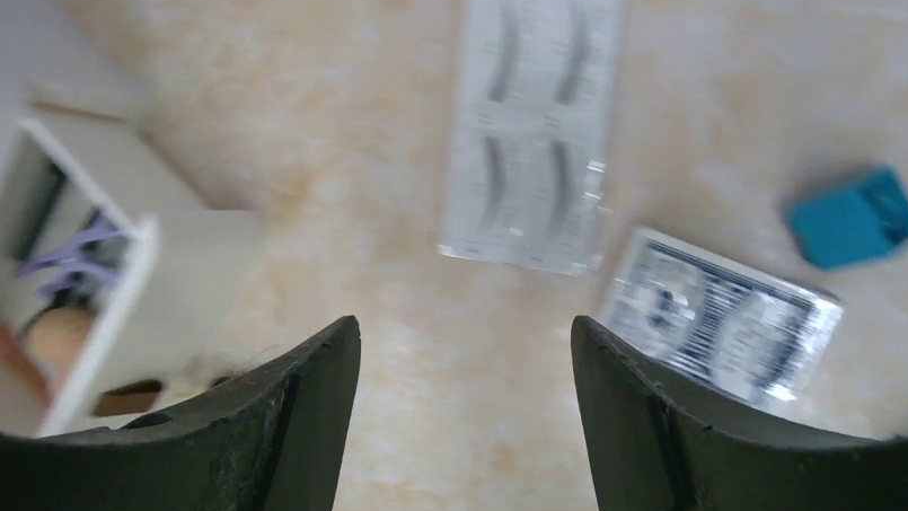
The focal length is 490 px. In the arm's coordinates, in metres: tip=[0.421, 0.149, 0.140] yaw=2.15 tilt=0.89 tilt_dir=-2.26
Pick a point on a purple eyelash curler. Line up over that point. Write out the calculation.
Purple eyelash curler: pixel (68, 258)
Going straight down, the gripper lands at: (544, 289)
Error right in the picture ≈ -0.329 m
Error up in the picture ≈ 0.011 m
Picture right, in the arm's axes = (cos(yaw), sin(yaw)) = (cos(2.15), sin(2.15)) = (-0.547, 0.837)
Picture up, in the arm's axes = (-sin(yaw), cos(yaw)) = (-0.837, -0.547)
Move = error right · picture right + error up · picture up = -0.329 · (-0.547, 0.837) + 0.011 · (-0.837, -0.547) = (0.171, -0.281) m
Target = tip + move = (0.421, 0.149) + (0.171, -0.281) = (0.592, -0.132) m
Distance to move = √(0.171² + (-0.281)²) = 0.329 m
Lined up to begin with (within 0.02 m)? 0.329 ≥ 0.02, so no
